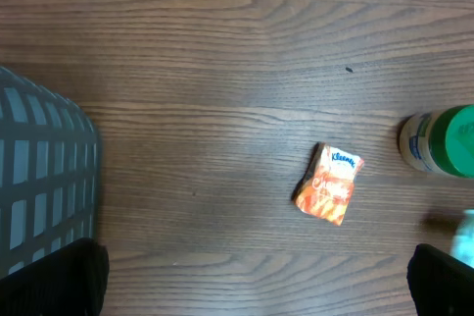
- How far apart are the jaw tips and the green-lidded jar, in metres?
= 0.256
